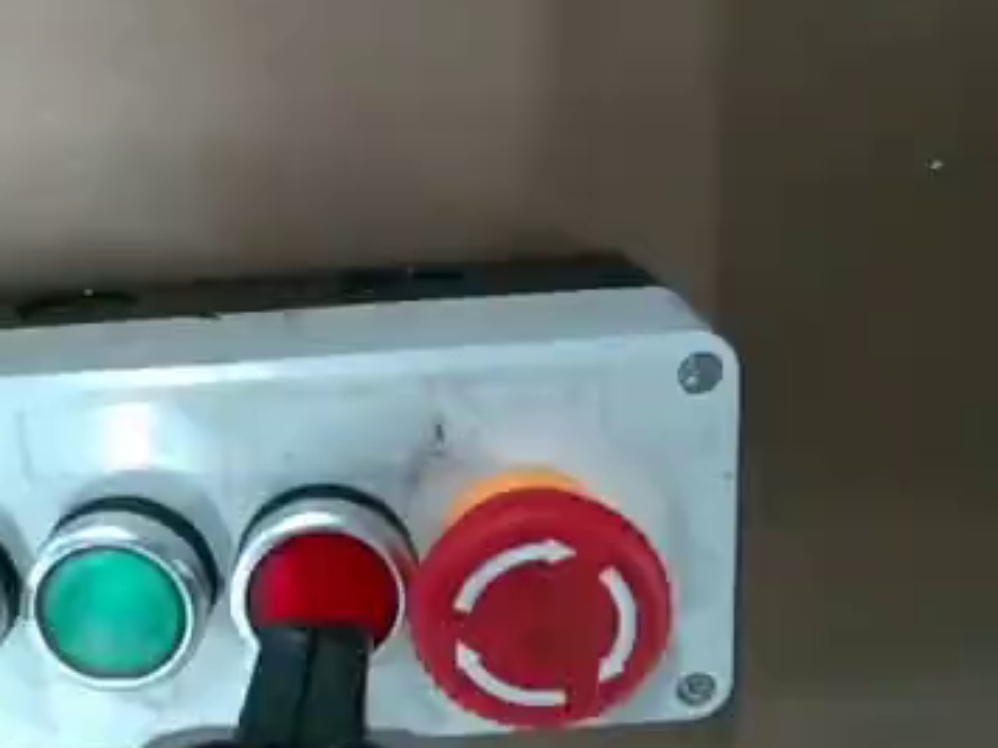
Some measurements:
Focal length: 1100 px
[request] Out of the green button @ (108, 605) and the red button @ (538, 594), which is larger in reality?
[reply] red button
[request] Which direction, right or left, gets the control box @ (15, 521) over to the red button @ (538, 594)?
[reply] right
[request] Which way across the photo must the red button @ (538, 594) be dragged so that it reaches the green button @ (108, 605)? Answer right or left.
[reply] left
